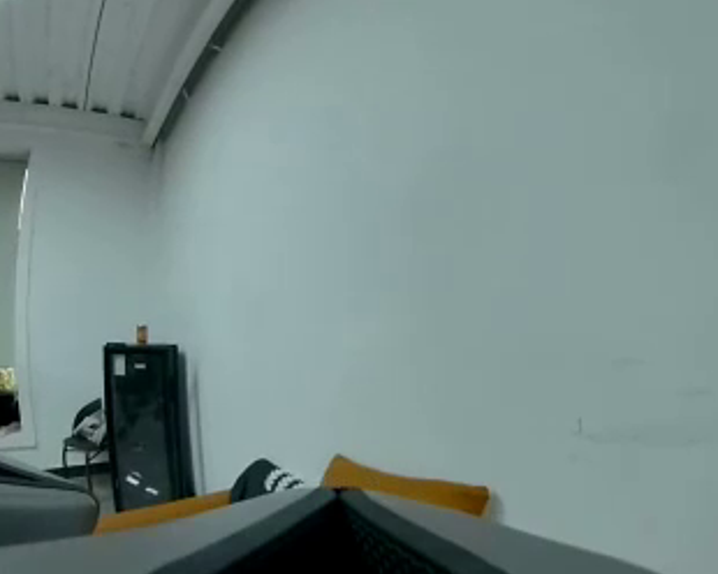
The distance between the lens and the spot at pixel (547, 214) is 50.2 centimetres.
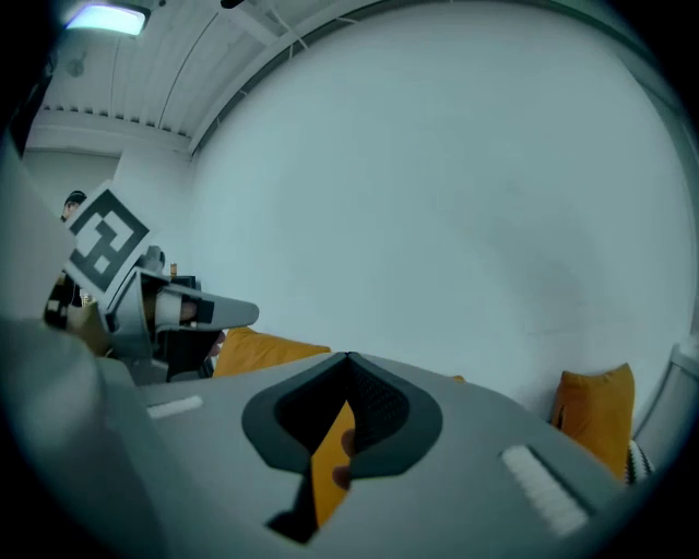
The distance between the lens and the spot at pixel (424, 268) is 38.7 centimetres.
